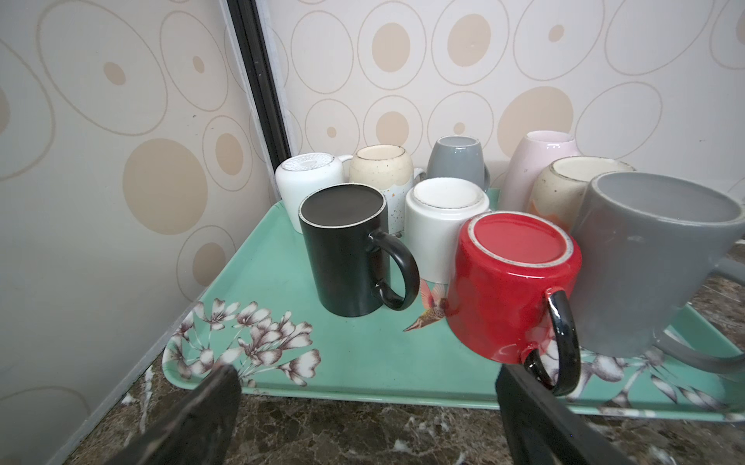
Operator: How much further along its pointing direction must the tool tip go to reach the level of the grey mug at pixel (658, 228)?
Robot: Around 7.1 cm.
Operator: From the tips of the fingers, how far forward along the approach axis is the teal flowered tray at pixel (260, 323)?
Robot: Around 13.2 cm.
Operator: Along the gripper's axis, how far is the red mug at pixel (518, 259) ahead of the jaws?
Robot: Around 8.8 cm.
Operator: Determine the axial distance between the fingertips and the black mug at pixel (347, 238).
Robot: Around 12.4 cm.
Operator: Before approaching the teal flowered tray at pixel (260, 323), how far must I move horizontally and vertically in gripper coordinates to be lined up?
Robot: 10.6 cm left, then 10.2 cm down.
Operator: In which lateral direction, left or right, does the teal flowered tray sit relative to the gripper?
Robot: Left.
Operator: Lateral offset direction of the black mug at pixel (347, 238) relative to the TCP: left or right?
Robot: Left.
